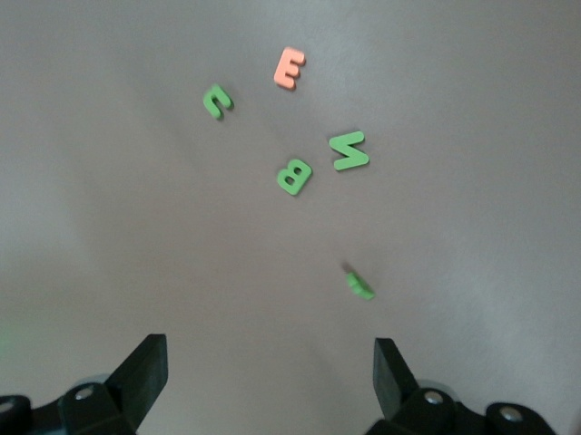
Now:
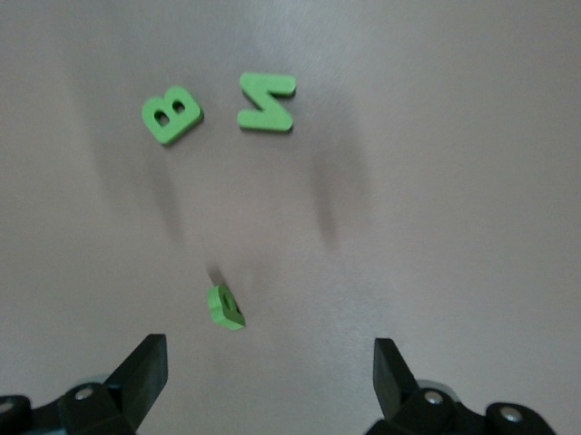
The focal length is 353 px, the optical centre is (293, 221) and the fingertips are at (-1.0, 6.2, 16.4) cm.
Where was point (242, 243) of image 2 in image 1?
[358, 241]
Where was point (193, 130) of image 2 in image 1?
[309, 181]
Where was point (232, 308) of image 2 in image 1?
[364, 284]
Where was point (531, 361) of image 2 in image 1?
out of view
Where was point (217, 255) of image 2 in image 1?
[343, 253]
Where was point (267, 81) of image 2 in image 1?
[345, 138]
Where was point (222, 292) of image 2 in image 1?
[356, 275]
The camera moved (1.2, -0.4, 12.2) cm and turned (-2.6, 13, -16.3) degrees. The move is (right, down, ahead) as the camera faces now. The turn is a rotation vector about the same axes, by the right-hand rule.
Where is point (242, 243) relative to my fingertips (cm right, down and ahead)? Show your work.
In image 1: (358, 241)
Lens distortion: small
With the camera's turn undone = (358, 241) rotated by (2.6, -13, 16.3) degrees = (272, 231)
Disparity in x = 272 − 242 = 30 px
Pixels from centre = 272 − 293 = -21 px
Depth = (focal length × move right − pixels from centre × move ahead) ÷ disparity = (353 × 1.2 − (-21) × 12.2) ÷ 30 = (423.6 − (-256.2)) ÷ 30 = 679.8 ÷ 30 = 22.7 cm
Right of the camera = (x − centre x) × depth ÷ focal length = (242 − 293) × 22.7 ÷ 353 = -3.3 cm
Down from the camera = (y − centre y) × depth ÷ focal length = (243 − 221) × 22.7 ÷ 353 = 1.4 cm
Offset = (right, down, depth) − fingertips = (-3.3, 1.4, 22.7) − (-1.0, 6.2, 16.4) = (-2.3, -4.8, 6.3) cm
Between the fingers? no
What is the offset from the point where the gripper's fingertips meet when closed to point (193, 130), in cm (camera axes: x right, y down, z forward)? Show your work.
In image 1: (309, 181)
Lens distortion: small
With the camera's turn undone = (309, 181) rotated by (2.6, -13, 16.3) degrees = (242, 159)
Disparity in x = 242 − 193 = 49 px
Pixels from centre = 242 − 293 = -51 px
Depth = (focal length × move right − pixels from centre × move ahead) ÷ disparity = (353 × 1.2 − (-51) × 12.2) ÷ 49 = (423.6 − (-622.2)) ÷ 49 = 1045.8 ÷ 49 = 21.3 cm
Right of the camera = (x − centre x) × depth ÷ focal length = (193 − 293) × 21.3 ÷ 353 = -6.0 cm
Down from the camera = (y − centre y) × depth ÷ focal length = (130 − 221) × 21.3 ÷ 353 = -5.5 cm
Offset = (right, down, depth) − fingertips = (-6.0, -5.5, 21.3) − (-1.0, 6.2, 16.4) = (-5.0, -11.7, 4.9) cm
Between the fingers? no
